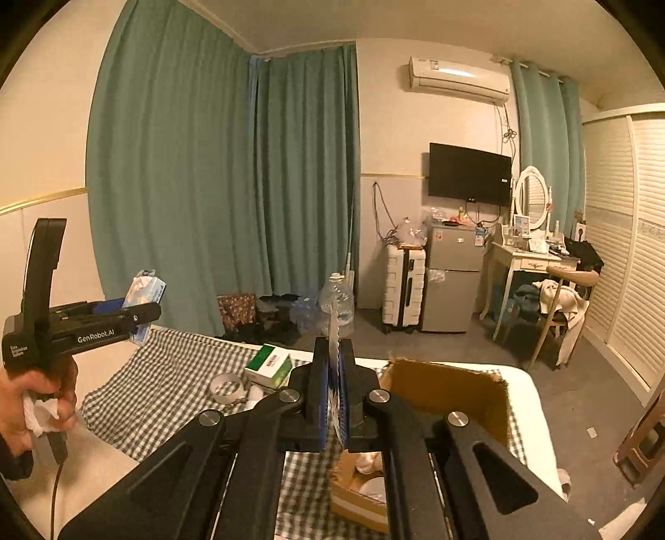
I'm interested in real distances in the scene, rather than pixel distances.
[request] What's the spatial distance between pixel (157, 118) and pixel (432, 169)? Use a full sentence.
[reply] Pixel (157, 118) and pixel (432, 169) are 1.86 m apart.
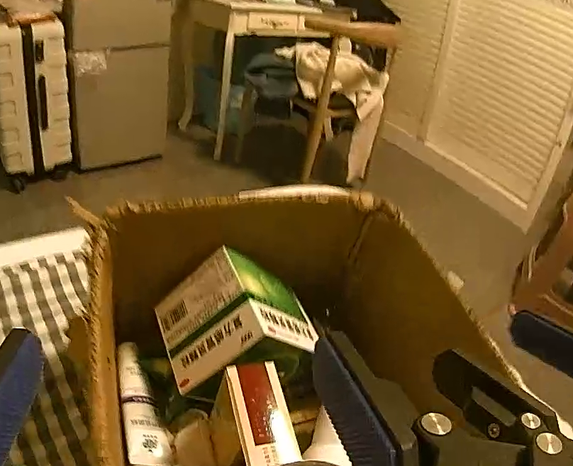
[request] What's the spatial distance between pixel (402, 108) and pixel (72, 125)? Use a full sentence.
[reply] Pixel (402, 108) and pixel (72, 125) are 1.75 m apart.
